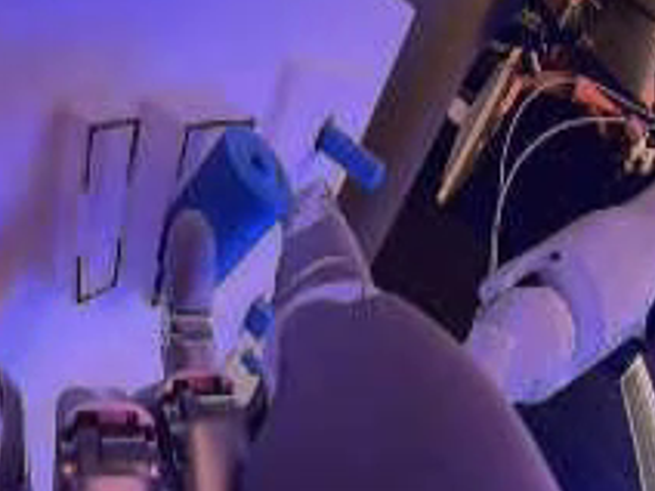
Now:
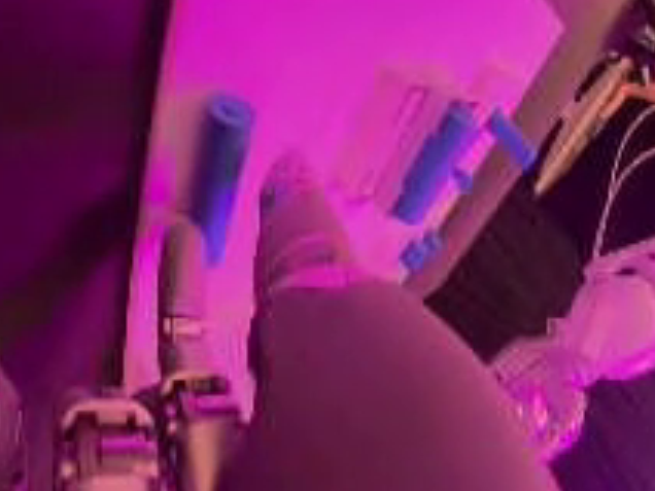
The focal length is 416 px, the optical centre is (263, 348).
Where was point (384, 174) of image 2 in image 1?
[118, 262]
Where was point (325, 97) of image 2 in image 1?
out of view
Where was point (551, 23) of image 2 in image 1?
[401, 12]
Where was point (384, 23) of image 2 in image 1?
[17, 58]
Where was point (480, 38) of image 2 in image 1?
[261, 36]
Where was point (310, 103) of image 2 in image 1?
out of view
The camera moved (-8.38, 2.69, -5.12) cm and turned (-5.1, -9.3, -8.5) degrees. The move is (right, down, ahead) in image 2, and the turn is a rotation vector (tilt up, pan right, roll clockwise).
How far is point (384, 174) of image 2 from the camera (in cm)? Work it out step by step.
In image 1: (118, 262)
Lens distortion: too large to triangulate
Depth by eye ~ 19.7 cm
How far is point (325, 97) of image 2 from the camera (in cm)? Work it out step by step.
In image 1: out of view, so can't triangulate
Depth by eye ~ 14.7 cm
